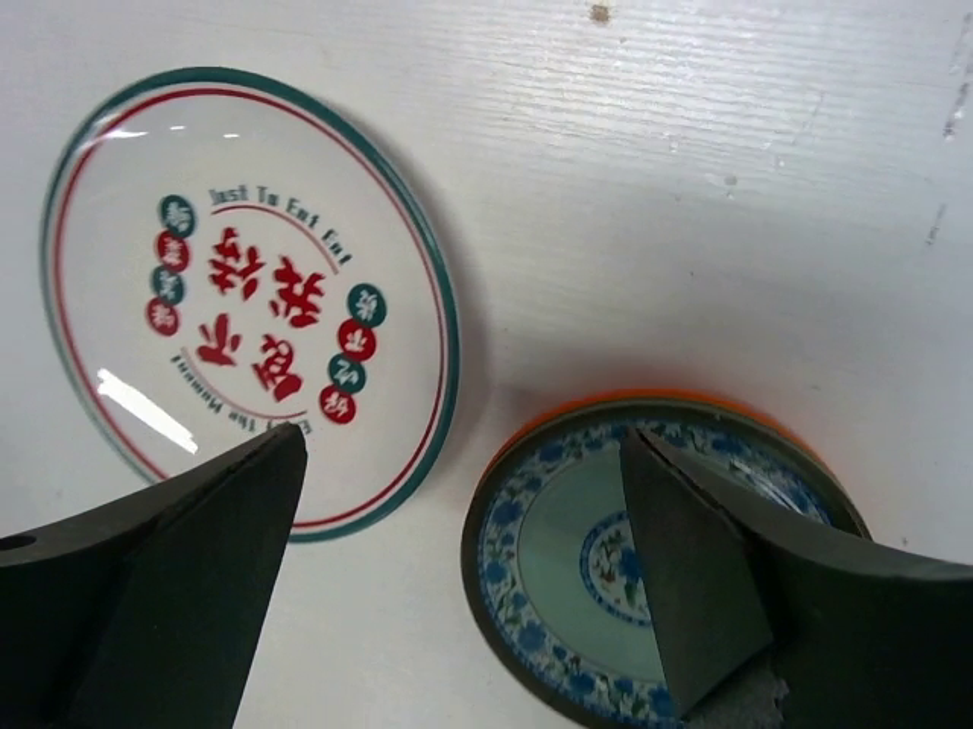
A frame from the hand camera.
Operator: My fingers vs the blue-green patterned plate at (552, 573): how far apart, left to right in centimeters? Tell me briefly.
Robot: From here, 3.3 centimetres right.
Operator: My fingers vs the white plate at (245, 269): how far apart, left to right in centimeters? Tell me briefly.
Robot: From here, 10.0 centimetres left.
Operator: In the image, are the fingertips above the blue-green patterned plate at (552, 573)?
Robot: Yes.
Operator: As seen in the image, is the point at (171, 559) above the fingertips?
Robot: No.
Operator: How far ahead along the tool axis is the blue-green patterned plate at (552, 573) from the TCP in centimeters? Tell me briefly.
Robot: 1.0 centimetres forward.
